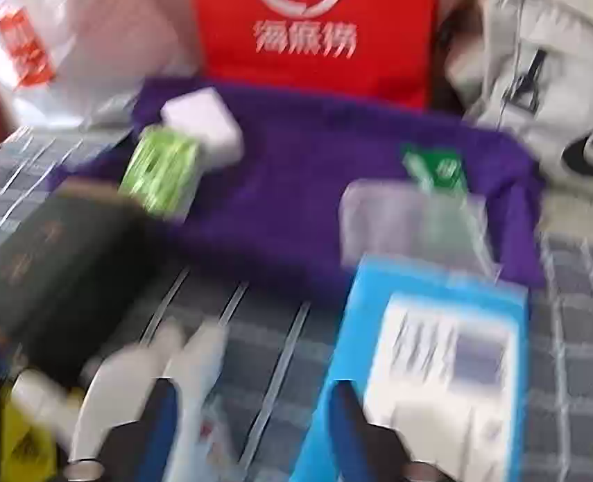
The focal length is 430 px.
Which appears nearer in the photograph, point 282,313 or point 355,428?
point 355,428

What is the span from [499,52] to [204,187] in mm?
287

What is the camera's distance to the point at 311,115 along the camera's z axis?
1.289 feet

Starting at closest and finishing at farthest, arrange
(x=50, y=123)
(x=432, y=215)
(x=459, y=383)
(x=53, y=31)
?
(x=459, y=383), (x=432, y=215), (x=53, y=31), (x=50, y=123)

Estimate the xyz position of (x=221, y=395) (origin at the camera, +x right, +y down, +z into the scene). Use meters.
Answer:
(-0.040, 0.083, 0.217)

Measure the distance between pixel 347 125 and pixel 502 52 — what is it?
0.163 m

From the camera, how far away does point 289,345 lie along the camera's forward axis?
240 millimetres

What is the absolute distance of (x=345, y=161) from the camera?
1.177 feet

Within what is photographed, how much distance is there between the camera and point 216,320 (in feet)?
0.829

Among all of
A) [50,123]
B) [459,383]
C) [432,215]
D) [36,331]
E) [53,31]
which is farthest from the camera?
[50,123]

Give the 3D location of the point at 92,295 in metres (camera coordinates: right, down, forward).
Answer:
(-0.115, 0.030, 0.220)

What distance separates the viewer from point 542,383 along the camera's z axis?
21.3 centimetres

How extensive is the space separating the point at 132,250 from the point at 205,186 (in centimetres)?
10.8

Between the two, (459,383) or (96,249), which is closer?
(459,383)

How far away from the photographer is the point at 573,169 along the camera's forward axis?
1.067 feet

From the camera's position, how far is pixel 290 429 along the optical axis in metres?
0.203

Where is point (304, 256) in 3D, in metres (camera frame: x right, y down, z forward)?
(0.004, 0.009, 0.241)

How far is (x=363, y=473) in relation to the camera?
78 mm

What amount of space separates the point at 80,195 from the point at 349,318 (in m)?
0.186

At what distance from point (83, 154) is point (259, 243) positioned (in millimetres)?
265

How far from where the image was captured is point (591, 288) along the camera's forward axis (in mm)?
260

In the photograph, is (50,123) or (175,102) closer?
(175,102)

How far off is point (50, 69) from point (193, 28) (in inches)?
6.86
